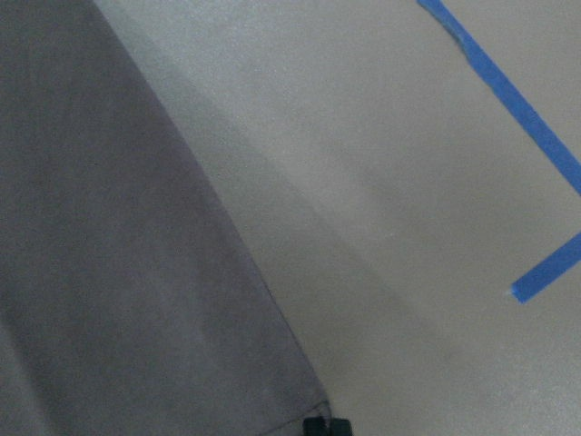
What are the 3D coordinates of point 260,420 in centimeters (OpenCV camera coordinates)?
(-1.4, 9.0, 18.5)

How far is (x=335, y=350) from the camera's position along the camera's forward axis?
0.196 meters

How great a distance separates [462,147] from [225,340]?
5.73 inches

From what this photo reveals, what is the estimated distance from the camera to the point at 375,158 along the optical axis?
20.7 cm

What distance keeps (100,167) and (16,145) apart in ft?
0.158

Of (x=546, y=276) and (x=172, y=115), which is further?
(x=172, y=115)

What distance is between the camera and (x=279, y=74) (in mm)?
215

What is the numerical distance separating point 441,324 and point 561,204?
81 millimetres

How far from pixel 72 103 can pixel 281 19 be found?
0.385 feet

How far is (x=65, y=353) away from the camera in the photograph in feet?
0.657

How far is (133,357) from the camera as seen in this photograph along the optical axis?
0.643ft

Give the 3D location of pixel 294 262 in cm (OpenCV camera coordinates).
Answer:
(0.1, 2.2, 20.3)

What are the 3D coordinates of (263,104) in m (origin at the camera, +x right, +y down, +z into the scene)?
(-0.014, -0.057, 0.214)

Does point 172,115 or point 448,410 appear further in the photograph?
point 172,115

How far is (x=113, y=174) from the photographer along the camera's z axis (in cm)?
21.0

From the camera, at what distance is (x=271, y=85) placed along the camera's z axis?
21.5cm

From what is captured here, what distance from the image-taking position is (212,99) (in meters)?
0.216

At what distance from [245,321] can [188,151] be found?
0.288 ft

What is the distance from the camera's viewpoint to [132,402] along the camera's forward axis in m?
0.193

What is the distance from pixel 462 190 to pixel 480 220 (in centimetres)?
1.7
